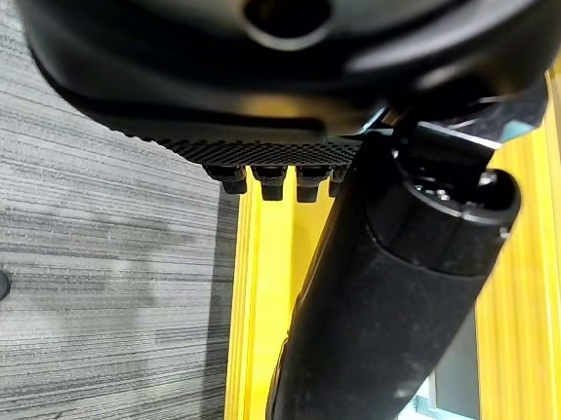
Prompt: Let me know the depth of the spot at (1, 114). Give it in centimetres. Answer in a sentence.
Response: From the lens, the spot at (1, 114) is about 50.8 cm away.

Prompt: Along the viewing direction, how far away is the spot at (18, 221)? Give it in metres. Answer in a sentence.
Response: Looking through the camera, the spot at (18, 221) is about 0.503 m away.

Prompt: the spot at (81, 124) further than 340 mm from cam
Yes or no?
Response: yes

